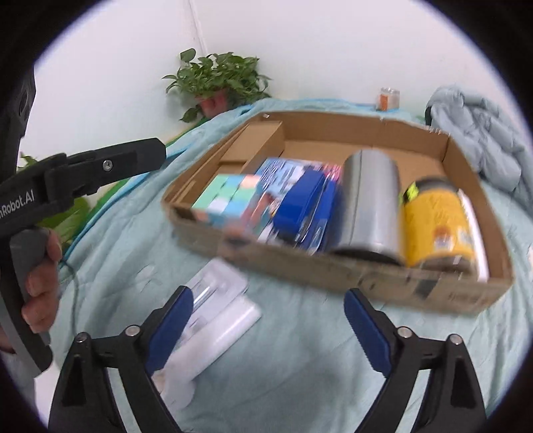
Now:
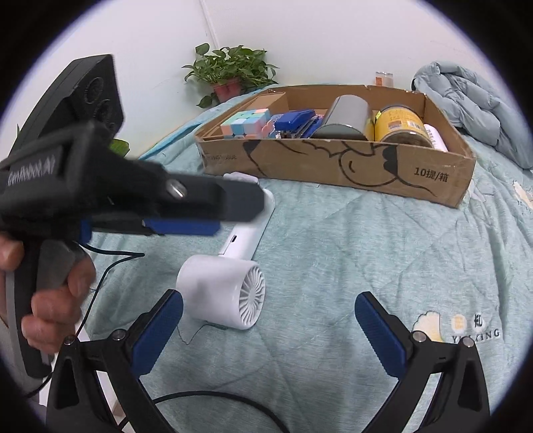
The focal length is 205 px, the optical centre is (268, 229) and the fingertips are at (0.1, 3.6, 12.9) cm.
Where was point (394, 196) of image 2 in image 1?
[414, 312]
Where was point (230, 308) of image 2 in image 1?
out of view
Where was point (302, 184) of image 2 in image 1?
[305, 292]
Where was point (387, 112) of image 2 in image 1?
[427, 196]
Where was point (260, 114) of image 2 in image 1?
[248, 192]
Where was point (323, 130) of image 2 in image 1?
[344, 247]
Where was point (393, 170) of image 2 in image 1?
[423, 294]
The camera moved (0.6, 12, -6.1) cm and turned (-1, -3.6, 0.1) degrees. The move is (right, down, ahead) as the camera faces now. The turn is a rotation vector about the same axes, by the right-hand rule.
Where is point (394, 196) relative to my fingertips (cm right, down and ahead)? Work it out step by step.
Same point in image 1: (414, 312)
Lens distortion: too large to triangulate
Estimated depth: about 21.4 cm
Right of the camera: about 15.5 cm
Down from the camera: about -4.0 cm
From the fingertips = (right, down, depth) - fingertips = (15.5, -4.0, 21.4) - (0.1, 3.6, 12.9) = (15.4, -7.6, 8.5) cm
If I closed now, would that point be between the fingertips? no
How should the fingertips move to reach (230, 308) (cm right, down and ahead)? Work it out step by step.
Same point in image 1: out of view, so can't triangulate
Estimated depth: about 13.7 cm
Right of the camera: about -2.7 cm
Down from the camera: about 5.6 cm
From the fingertips = (right, down, depth) - fingertips = (-2.7, 5.6, 13.7) - (0.1, 3.6, 12.9) = (-2.8, 2.0, 0.8) cm
If I closed now, would that point be between the fingertips? no
